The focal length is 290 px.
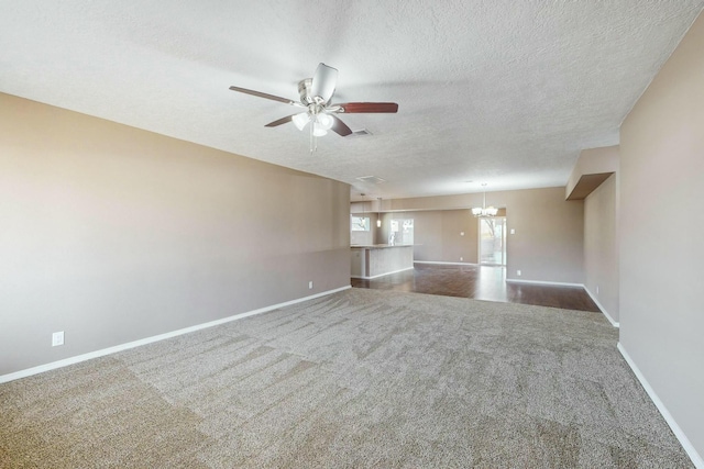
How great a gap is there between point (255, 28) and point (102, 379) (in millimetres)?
3115

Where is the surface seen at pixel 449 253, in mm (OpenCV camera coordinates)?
(3994, 767, 12008)

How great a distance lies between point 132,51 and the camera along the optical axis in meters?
2.01

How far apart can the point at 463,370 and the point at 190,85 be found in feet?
11.4

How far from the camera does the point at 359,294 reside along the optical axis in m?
6.10

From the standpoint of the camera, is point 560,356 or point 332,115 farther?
point 560,356

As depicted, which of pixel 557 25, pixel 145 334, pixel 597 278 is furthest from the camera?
pixel 597 278

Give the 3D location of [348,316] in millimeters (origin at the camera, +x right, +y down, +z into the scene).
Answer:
(-59, 1264, 4484)

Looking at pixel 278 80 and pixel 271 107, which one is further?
pixel 271 107

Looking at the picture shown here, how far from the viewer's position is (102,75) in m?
2.30

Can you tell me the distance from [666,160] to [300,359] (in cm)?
339

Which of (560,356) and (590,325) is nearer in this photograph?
(560,356)

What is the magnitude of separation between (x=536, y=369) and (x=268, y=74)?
348 centimetres

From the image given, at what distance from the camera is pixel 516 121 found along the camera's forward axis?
3162 millimetres

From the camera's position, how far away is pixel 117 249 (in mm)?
3209

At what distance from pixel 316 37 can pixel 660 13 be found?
1.96m

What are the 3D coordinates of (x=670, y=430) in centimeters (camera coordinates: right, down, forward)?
(205, 126, 189)

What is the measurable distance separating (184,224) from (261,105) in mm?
1960

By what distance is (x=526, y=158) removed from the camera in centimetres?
465

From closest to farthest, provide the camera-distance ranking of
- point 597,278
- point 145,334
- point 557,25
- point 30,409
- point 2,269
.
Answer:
point 557,25
point 30,409
point 2,269
point 145,334
point 597,278

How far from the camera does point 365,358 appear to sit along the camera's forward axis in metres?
2.98

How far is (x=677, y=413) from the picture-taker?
6.10ft

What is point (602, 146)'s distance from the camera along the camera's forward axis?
13.1ft
